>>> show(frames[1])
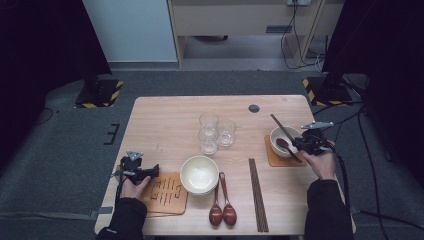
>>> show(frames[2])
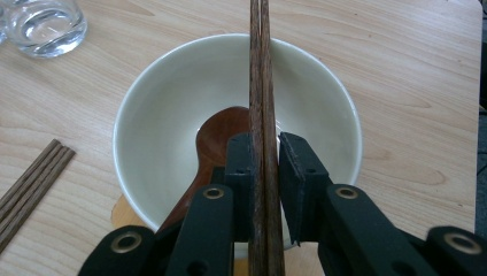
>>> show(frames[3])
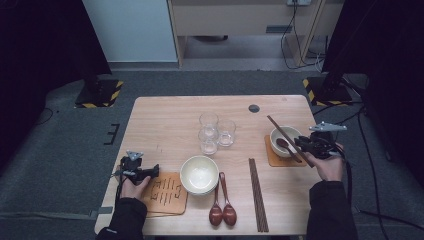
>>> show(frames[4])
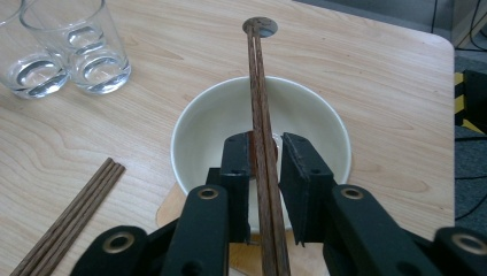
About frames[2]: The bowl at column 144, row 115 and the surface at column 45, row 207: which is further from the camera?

surface at column 45, row 207

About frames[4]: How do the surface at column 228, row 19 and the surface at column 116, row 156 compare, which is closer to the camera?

surface at column 116, row 156

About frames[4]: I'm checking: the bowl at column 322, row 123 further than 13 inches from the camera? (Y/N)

N

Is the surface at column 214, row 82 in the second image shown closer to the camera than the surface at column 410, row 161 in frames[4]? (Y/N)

Y

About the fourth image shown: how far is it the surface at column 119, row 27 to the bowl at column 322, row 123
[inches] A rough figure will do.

13

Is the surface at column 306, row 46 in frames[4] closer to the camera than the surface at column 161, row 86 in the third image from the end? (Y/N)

N

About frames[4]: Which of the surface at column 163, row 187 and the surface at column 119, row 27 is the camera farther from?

surface at column 119, row 27

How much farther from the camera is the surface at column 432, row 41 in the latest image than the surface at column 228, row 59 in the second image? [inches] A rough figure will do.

7

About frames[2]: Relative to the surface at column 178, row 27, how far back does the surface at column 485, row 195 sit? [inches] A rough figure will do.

23

